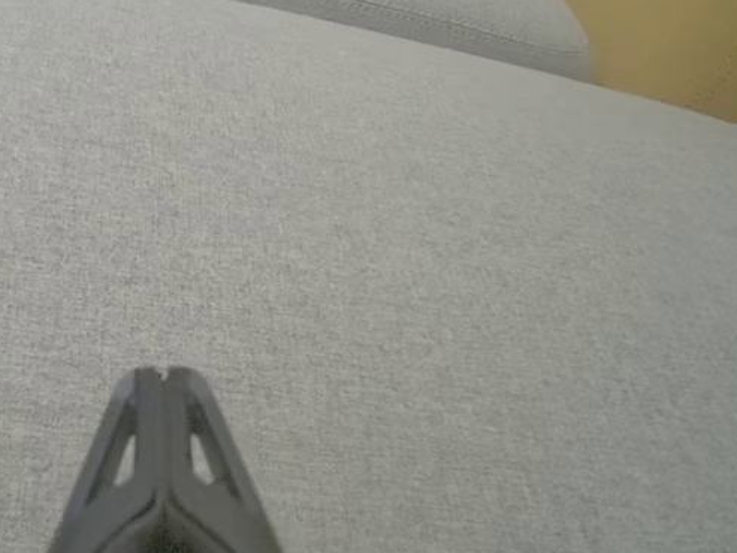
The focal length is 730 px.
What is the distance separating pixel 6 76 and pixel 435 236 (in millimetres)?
181

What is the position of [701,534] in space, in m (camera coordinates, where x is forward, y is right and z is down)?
(0.250, 0.099, 0.079)

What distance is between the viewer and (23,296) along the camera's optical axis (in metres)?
0.20

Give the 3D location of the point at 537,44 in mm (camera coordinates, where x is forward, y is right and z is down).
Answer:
(704, 138, -200)

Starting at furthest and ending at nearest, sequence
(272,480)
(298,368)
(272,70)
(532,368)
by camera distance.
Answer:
1. (272,70)
2. (532,368)
3. (298,368)
4. (272,480)

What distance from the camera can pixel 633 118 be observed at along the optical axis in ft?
1.62

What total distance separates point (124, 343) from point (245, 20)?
0.866ft

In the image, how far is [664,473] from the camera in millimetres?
260

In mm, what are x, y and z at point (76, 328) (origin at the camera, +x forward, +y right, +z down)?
(199, -83, 14)

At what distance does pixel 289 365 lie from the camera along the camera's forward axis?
0.732 ft

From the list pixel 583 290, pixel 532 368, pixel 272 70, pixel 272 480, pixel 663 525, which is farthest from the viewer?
pixel 272 70

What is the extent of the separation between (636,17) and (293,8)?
35.2cm

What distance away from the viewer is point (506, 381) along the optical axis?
0.26 m

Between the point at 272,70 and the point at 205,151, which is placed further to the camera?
the point at 272,70

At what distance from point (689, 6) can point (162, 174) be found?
61.9 centimetres

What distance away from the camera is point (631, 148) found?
441mm

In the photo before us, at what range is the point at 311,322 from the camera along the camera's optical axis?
9.43 inches

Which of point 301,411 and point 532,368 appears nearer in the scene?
point 301,411

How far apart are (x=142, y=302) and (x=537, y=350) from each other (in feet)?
0.45

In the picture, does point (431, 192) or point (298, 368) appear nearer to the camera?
point (298, 368)

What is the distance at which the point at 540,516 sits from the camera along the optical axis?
0.745 ft

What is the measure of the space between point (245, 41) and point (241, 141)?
4.16 inches

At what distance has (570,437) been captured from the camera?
253mm
